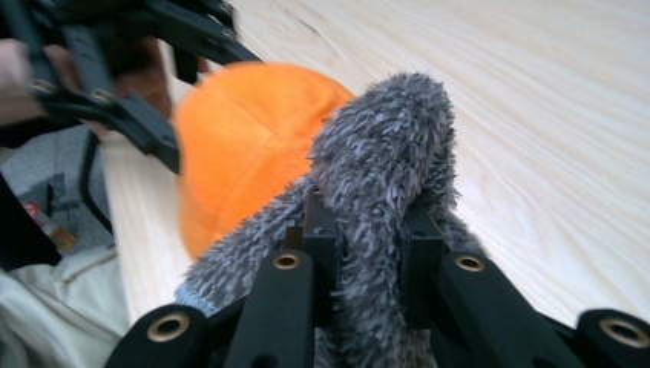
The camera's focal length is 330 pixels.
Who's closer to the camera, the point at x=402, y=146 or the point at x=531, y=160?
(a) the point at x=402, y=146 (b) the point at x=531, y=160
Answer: (a) the point at x=402, y=146
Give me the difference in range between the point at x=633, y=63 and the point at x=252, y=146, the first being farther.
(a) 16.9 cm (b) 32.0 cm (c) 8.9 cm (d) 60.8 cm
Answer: (a) 16.9 cm
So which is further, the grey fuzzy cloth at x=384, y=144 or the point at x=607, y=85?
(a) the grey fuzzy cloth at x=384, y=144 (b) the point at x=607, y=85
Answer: (b) the point at x=607, y=85
